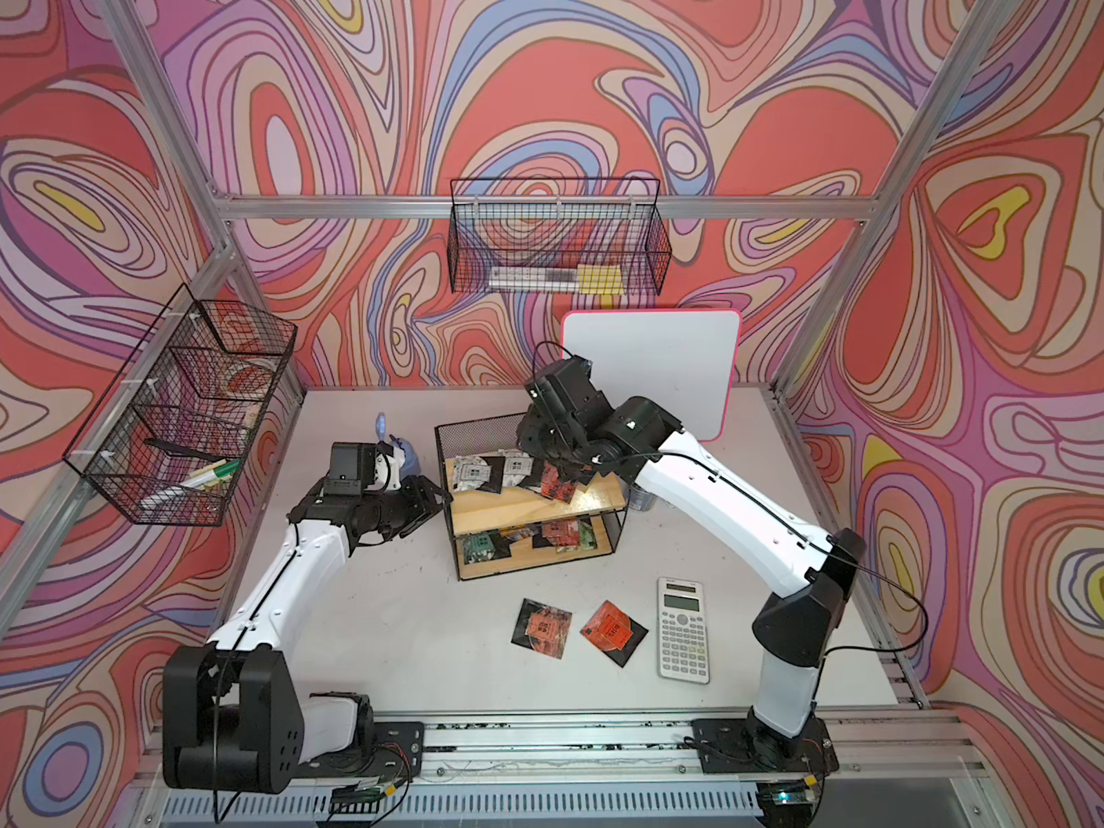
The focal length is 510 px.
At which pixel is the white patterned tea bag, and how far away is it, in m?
(470, 472), 0.861 m
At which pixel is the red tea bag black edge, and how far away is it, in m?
(541, 628), 0.859 m
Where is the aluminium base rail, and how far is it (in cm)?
(483, 775), 73.1 cm
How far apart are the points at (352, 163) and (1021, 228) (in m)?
0.990
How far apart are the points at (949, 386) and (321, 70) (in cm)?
107.9
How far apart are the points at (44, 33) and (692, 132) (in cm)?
89.2
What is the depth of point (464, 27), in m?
0.743
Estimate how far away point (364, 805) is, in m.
0.732
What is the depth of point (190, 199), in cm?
86.5
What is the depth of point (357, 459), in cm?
67.0
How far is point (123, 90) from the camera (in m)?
0.726
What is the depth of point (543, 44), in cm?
75.6
